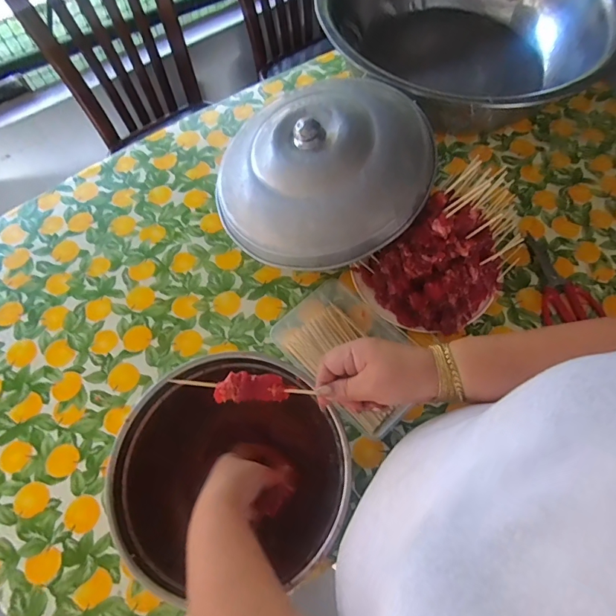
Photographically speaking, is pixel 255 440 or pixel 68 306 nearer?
pixel 255 440

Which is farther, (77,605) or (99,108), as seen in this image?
(99,108)

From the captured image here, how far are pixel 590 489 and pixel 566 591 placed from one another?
5.0cm

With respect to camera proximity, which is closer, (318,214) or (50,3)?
(318,214)

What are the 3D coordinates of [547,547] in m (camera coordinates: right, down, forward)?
(0.107, 0.107, 0.185)

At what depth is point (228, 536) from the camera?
0.396m

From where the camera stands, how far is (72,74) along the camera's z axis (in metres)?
1.122

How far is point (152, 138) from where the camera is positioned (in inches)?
35.58

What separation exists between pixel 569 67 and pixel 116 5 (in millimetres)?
1157

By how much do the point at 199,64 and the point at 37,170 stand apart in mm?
670

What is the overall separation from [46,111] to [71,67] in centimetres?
19.8

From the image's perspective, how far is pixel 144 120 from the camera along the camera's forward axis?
1337 millimetres

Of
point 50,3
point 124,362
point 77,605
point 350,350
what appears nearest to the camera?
point 350,350

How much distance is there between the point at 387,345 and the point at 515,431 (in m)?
0.182

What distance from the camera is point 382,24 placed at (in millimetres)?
1033

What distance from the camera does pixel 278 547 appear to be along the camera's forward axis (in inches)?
21.83

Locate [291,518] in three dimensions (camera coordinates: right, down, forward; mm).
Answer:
(-23, 292, 577)

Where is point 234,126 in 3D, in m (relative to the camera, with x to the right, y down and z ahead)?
(-0.161, -0.400, 0.912)

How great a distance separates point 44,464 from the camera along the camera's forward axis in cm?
62.2

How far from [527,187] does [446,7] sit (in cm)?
57.9

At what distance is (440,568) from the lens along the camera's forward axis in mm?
198

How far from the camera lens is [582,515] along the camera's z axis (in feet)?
0.618

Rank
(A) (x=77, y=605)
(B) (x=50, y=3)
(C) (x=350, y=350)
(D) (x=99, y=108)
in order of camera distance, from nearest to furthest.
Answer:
(C) (x=350, y=350) → (A) (x=77, y=605) → (B) (x=50, y=3) → (D) (x=99, y=108)
